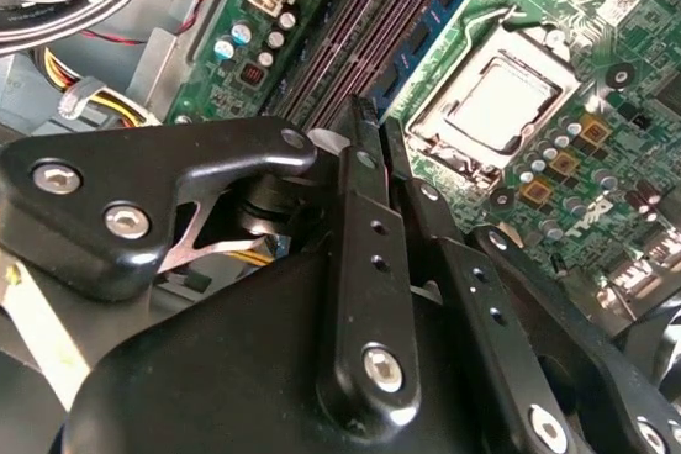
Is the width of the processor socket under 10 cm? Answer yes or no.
yes
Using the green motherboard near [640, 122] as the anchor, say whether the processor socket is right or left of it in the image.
left
